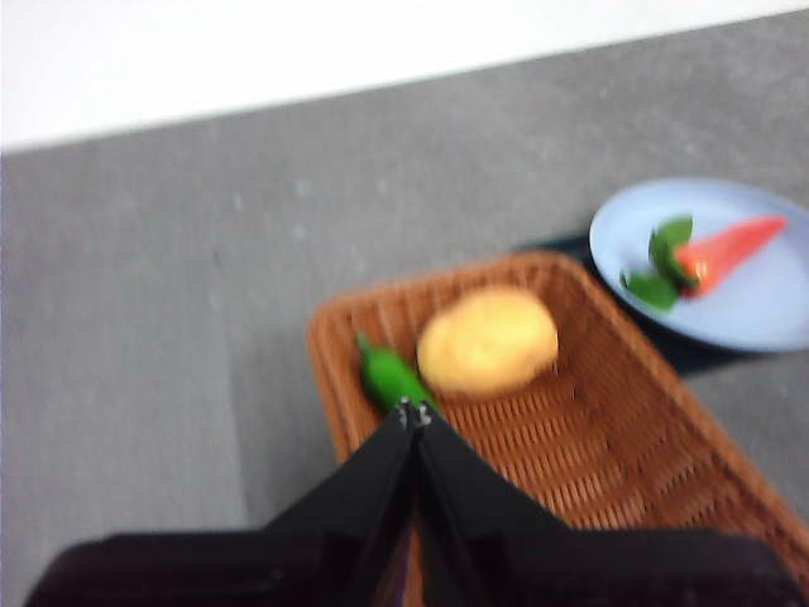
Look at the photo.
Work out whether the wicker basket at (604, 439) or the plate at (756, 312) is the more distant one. plate
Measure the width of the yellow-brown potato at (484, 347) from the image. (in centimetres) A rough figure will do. 9
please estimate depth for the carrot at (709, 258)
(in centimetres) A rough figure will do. 45
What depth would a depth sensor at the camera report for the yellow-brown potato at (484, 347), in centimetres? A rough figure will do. 35
